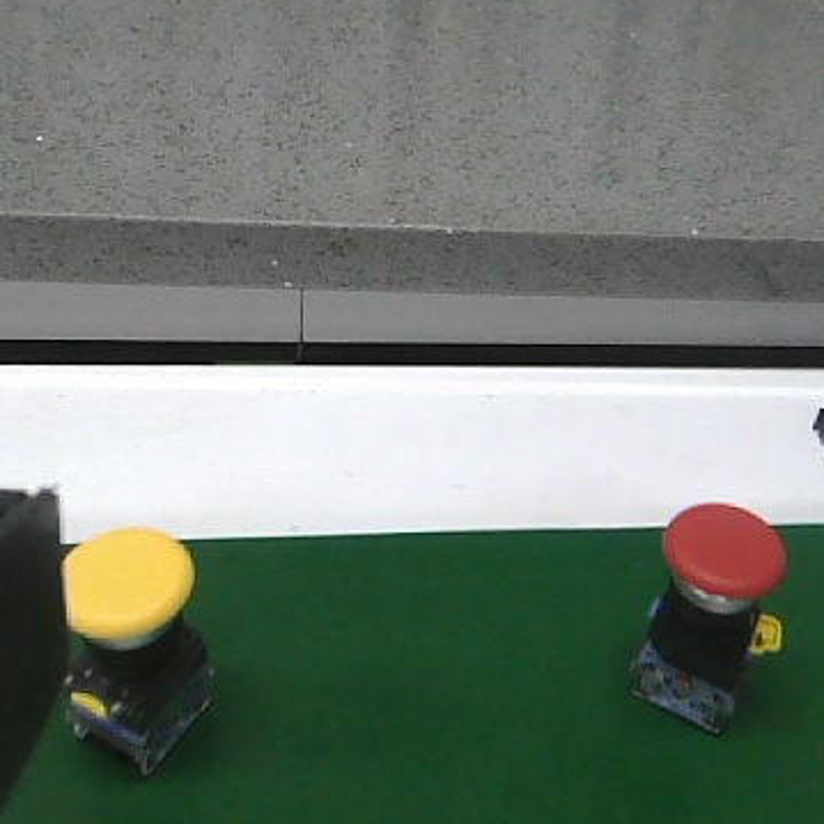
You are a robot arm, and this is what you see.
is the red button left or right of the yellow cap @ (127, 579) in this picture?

right

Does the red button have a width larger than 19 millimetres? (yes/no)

yes

